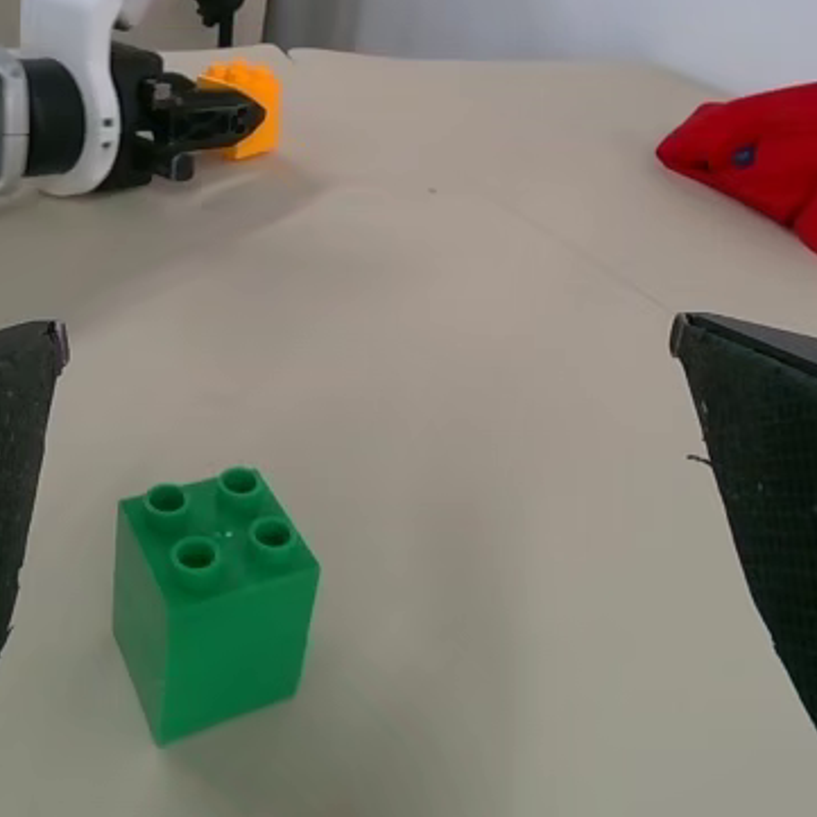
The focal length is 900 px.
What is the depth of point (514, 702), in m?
0.200
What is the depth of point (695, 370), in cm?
9.8
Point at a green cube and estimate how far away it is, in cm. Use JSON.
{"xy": [218, 573], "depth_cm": 16.8}
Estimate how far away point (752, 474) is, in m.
0.086
